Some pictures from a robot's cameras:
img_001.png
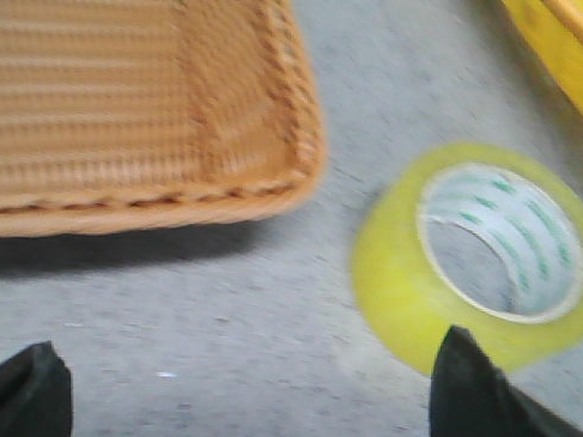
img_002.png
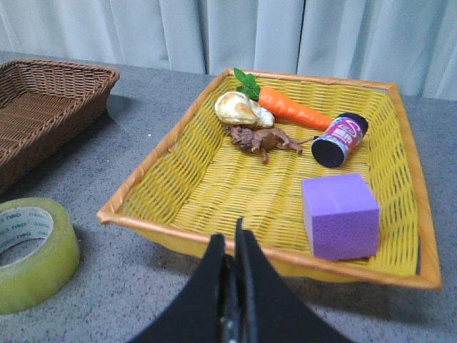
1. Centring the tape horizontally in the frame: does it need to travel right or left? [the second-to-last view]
Left
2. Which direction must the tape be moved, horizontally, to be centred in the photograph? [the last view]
Right
